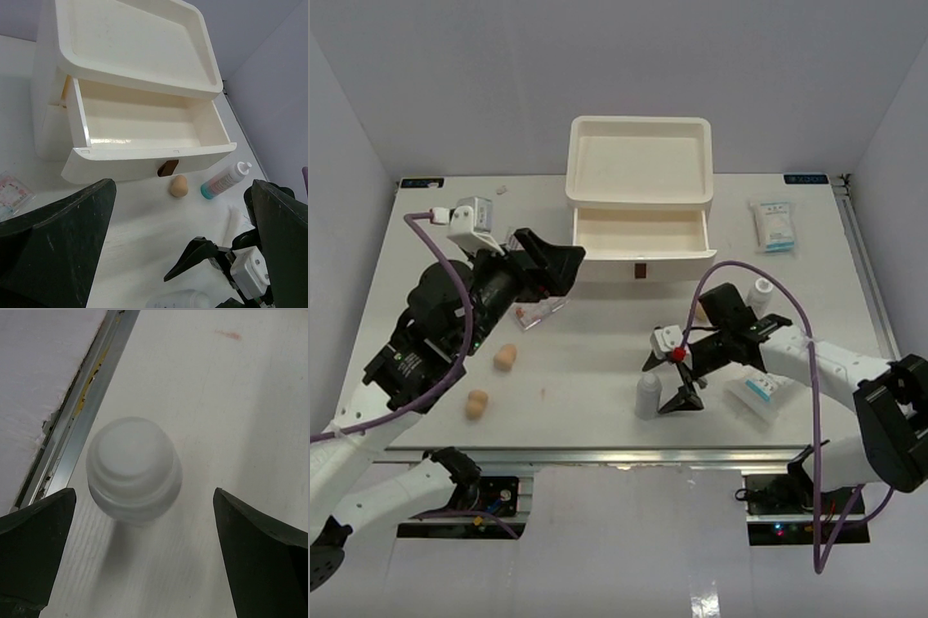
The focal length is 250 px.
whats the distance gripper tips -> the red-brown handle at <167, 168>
About 21.9cm straight-line.
